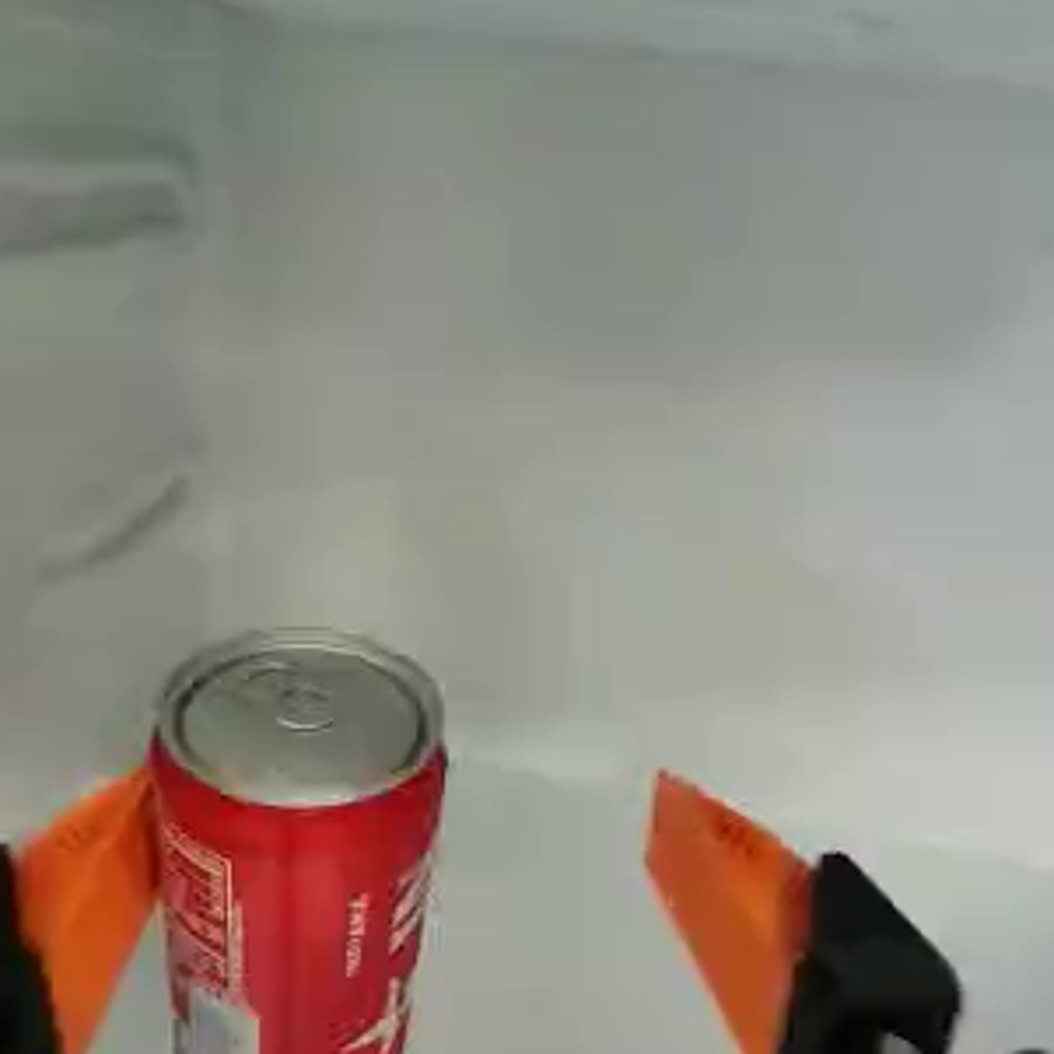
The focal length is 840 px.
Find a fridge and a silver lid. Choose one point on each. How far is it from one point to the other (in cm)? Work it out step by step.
Fridge: at (814, 267), depth ≈ 23.7 cm
Silver lid: at (299, 719), depth ≈ 15.7 cm
Difference in the image plane ≈ 18.1 cm
Depth difference = 23.7 − 15.7 = 8.0 cm
Straight-line distance = √(difference in the image plane² + depth difference²) = √(18.1² + 8.0²) = 19.8 cm
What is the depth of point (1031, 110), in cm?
21.3
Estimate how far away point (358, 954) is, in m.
0.163
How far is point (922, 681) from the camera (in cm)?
28.5
